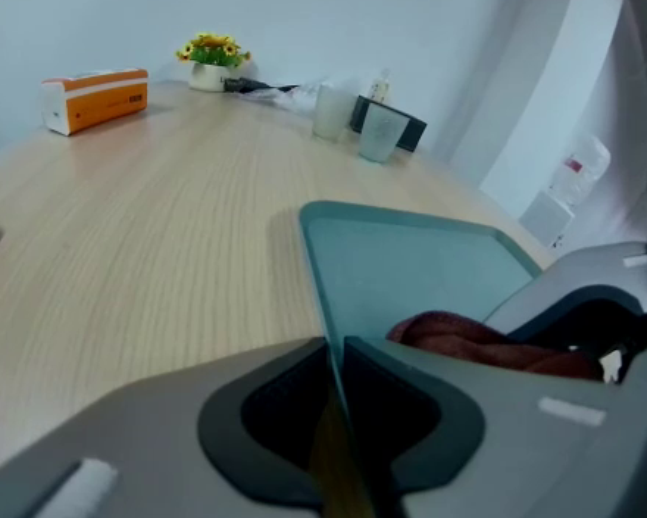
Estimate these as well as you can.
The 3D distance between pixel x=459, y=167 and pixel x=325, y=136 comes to 89.2 cm.
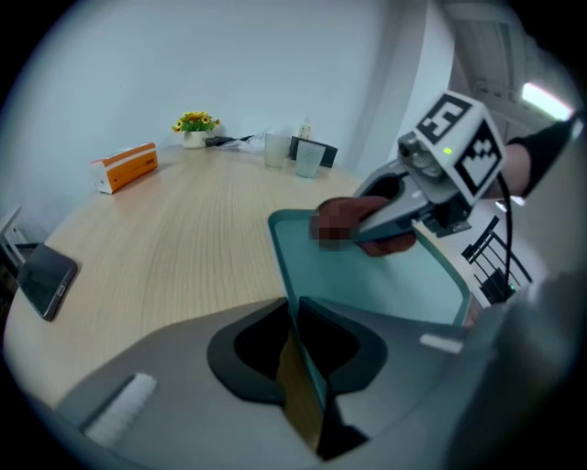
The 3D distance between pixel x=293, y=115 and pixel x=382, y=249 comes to 87.6 cm.
